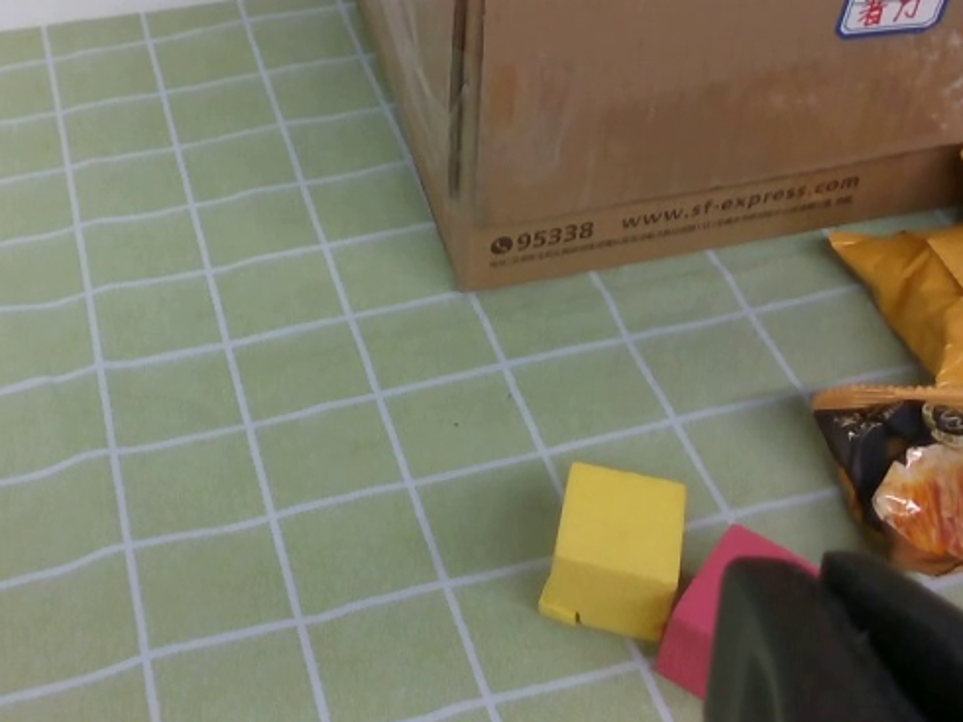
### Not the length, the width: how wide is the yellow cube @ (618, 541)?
3.7cm.

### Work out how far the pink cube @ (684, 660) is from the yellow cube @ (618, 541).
4.0cm.

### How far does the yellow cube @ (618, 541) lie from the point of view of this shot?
36.6cm.

